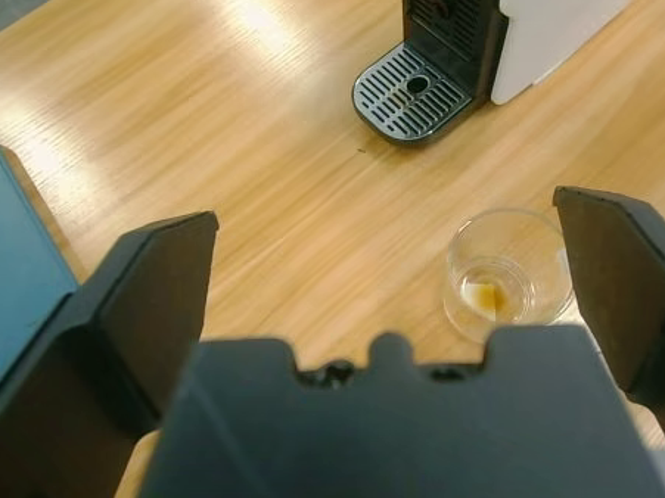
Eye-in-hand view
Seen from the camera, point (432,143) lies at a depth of 0.36 metres.
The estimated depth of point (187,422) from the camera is 0.05 metres.
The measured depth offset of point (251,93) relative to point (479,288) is 0.10 metres.
